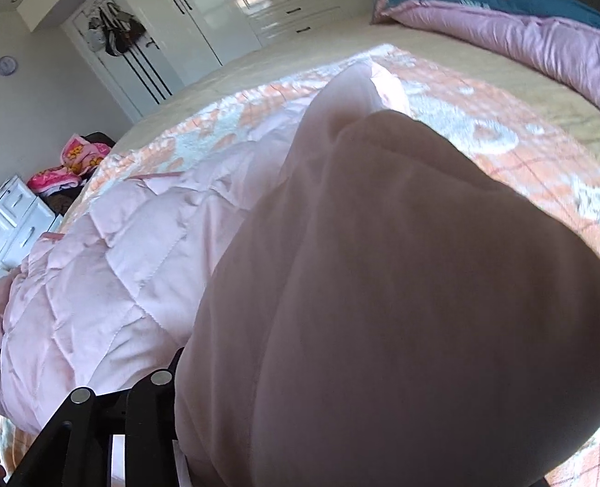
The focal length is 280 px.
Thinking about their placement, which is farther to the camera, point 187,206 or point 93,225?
point 93,225

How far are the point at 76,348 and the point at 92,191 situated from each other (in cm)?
77.5

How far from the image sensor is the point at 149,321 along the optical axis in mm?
118

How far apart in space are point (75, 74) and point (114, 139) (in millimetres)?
978

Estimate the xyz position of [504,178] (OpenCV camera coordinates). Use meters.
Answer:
(0.179, -0.058, 0.193)

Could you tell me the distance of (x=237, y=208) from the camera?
14.2cm

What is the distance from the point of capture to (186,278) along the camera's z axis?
0.410ft

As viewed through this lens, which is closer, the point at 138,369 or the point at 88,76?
the point at 138,369

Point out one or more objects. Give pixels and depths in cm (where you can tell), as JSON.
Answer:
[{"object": "jacket", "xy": [119, 252], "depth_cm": 15.6}, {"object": "blanket", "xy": [533, 160]}]

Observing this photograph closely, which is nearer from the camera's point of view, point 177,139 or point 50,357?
point 50,357

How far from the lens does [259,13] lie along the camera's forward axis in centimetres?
180.1

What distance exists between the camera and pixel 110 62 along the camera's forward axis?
7.098ft

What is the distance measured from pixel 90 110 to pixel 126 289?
3.178 m

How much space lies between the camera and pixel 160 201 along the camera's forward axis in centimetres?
17.2

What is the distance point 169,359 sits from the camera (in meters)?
0.106

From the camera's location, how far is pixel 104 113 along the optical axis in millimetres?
2317

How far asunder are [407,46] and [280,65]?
0.413m

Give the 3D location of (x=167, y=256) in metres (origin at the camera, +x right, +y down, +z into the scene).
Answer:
(-0.069, 0.007, 0.137)
